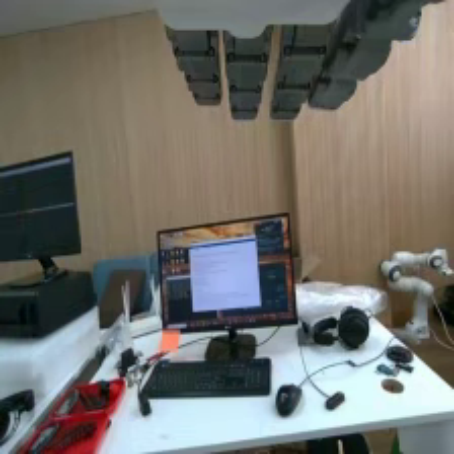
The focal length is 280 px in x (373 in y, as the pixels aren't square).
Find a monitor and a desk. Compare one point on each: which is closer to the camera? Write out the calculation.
Monitor: pixel (173, 288), depth ≈ 111.5 cm
Desk: pixel (183, 414), depth ≈ 82.9 cm
Depths: 82.9 < 111.5
Answer: desk
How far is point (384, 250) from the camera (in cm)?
257.5
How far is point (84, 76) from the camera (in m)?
2.676
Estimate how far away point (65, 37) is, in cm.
266.0
